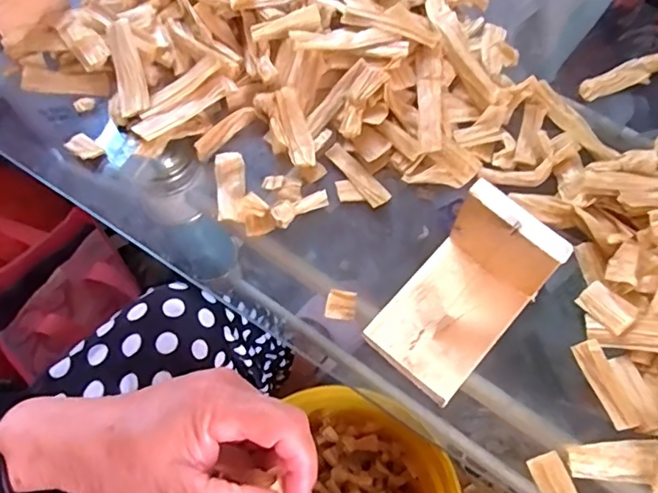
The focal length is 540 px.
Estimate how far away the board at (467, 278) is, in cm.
37.1
